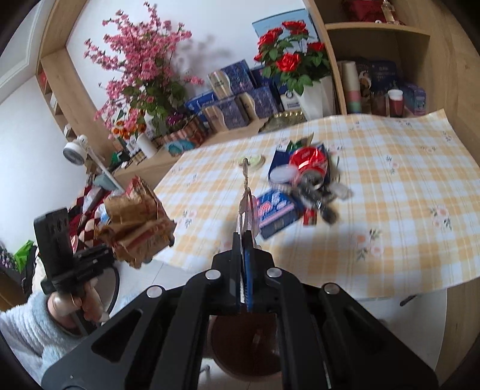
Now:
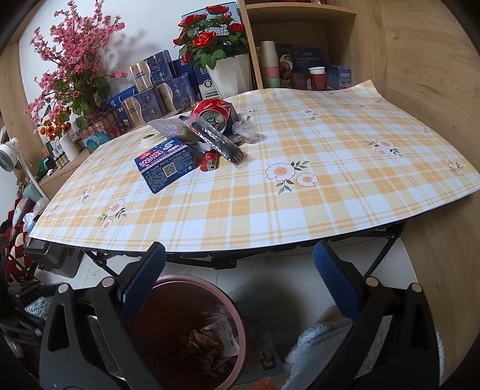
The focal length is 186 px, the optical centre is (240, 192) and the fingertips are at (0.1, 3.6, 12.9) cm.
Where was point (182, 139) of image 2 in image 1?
[287, 194]
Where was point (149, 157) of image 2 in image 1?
[260, 209]
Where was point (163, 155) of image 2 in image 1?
[273, 211]
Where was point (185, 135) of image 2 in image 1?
[291, 192]
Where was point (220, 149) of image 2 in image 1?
[319, 210]
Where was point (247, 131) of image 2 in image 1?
[339, 187]
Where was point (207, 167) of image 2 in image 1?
[308, 224]
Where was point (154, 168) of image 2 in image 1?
[268, 224]
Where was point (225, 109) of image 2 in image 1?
[323, 169]
